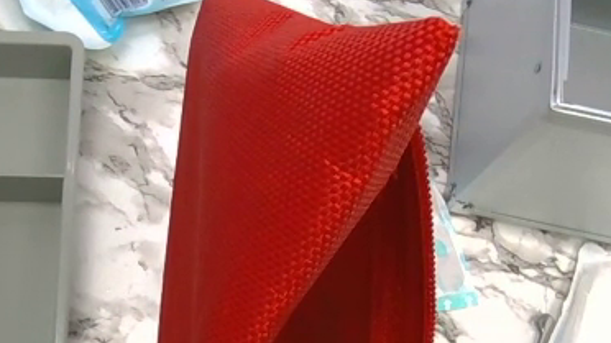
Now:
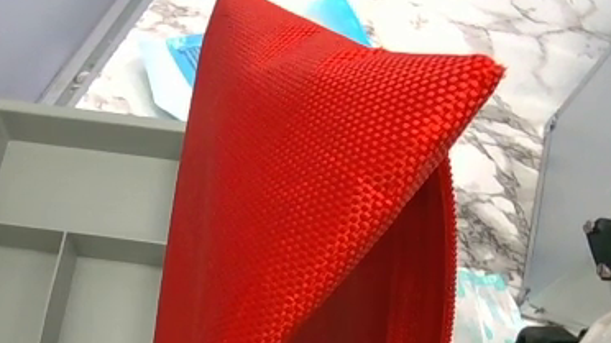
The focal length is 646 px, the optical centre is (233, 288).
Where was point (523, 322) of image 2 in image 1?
[453, 222]
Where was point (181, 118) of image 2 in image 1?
[56, 30]
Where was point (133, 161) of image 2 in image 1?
[9, 85]
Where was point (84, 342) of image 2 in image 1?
out of view
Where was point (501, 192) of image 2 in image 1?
hidden
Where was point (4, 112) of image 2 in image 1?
out of view
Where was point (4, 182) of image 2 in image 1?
out of view
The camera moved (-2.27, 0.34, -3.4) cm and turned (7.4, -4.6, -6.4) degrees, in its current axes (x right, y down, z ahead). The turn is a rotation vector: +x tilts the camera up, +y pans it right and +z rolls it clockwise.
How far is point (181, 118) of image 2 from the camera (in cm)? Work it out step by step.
In image 1: (56, 30)
Lens distortion: small
Without the rotation = (56, 30) rotated by (-7.4, 4.6, 6.4) degrees = (140, 112)
Disparity in x = 140 - 181 = -41 px
Pixels from centre = 140 - 233 = -93 px
Depth = (focal length * move right - pixels from centre * move ahead) / disparity = (646 * (-2.27) - (-93) * (-3.4)) / (-41) = (-1466.42 - 316.2) / (-41) = -1782.62 / (-41) = 43.5 cm
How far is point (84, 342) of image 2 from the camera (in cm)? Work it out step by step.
In image 1: out of view, so can't triangulate
Depth ~ 39.3 cm
